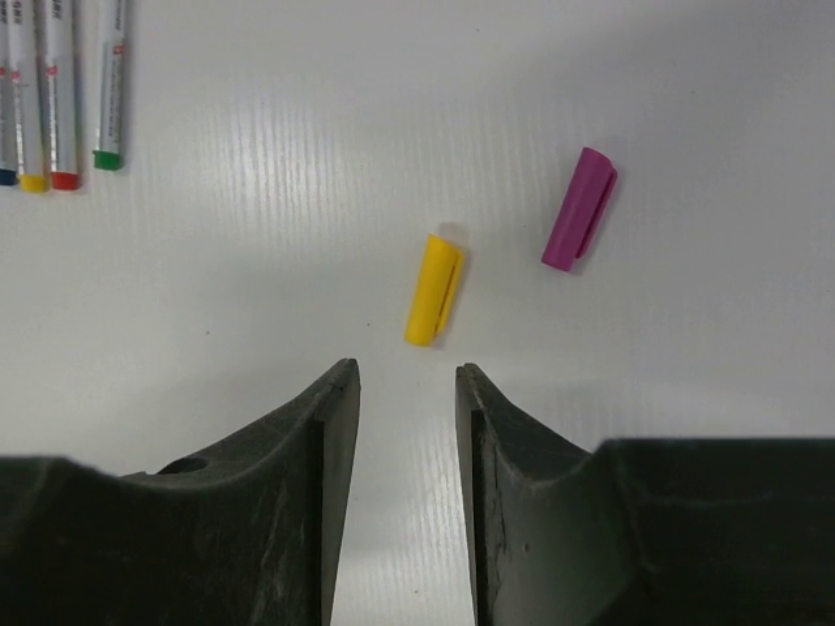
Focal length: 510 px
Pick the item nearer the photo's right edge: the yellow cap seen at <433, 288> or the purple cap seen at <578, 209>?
the purple cap
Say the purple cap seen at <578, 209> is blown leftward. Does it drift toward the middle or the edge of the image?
the middle
